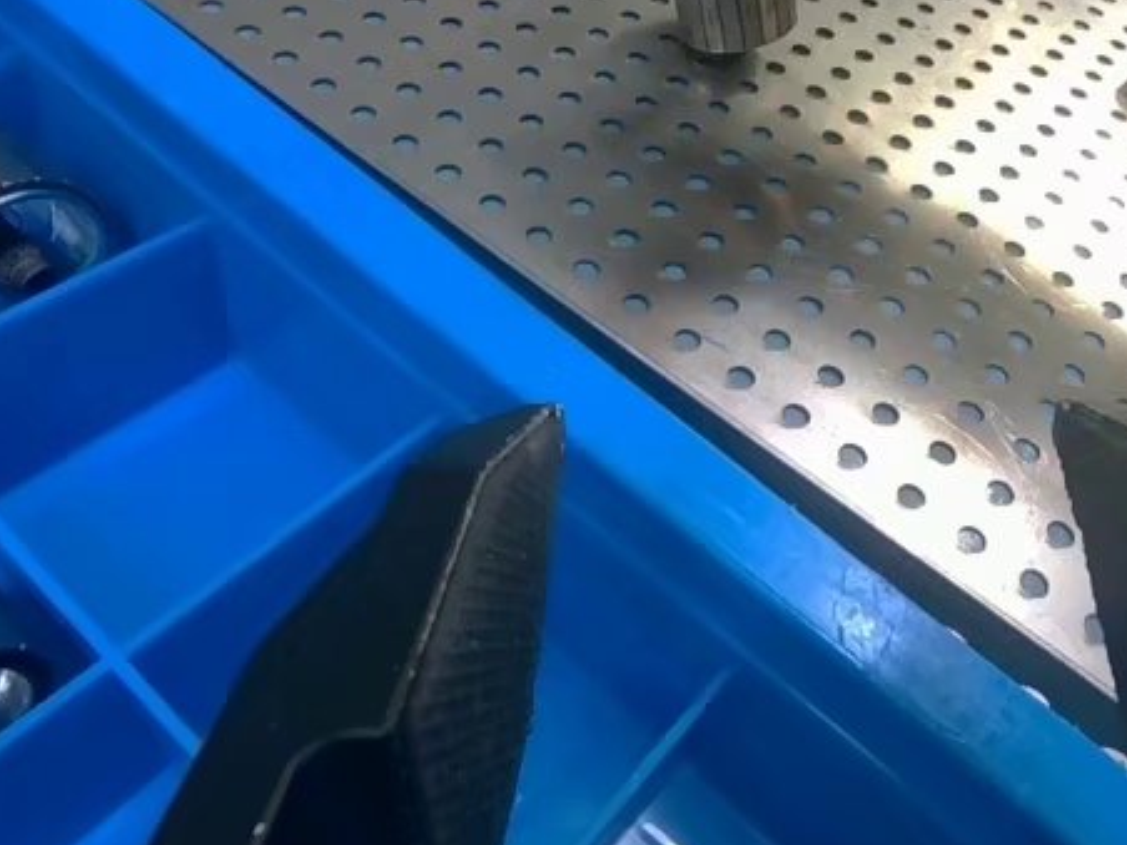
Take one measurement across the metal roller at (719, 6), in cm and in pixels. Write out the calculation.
True size ≈ 3.7 cm
Opposite edges: (676, 6), (796, 6)
Size in the image = 796 − 676 = 120 px
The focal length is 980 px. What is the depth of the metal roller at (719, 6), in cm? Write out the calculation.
Depth = focal length × true size / size in the image = 980 × 3.7 / 120 = 30.2 cm
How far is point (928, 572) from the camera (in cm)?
19.4
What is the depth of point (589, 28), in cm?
30.1
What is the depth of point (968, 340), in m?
0.247
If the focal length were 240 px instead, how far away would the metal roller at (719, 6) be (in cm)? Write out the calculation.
Depth = focal length × true size / size in the image = 240 × 3.7 / 120 = 7.4 cm
